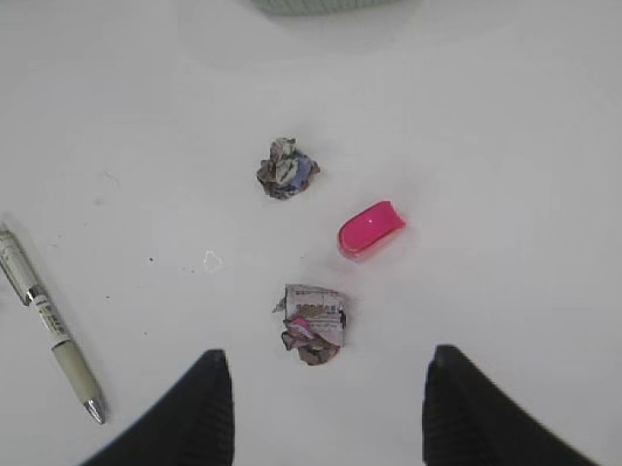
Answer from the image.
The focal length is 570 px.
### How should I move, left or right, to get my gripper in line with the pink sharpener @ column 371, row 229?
Right.

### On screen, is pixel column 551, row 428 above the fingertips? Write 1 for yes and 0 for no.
0.

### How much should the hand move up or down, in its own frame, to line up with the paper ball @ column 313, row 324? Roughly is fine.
Move the gripper 4 inches down.

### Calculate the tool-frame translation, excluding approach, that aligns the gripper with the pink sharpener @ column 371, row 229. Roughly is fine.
Right: 1 inch and down: 2 inches.

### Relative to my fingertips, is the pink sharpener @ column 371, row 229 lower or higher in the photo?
The pink sharpener @ column 371, row 229 is higher in the photo.

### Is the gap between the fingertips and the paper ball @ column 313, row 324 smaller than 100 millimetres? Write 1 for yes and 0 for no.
0

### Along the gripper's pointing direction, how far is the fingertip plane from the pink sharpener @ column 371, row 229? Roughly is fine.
7 inches.

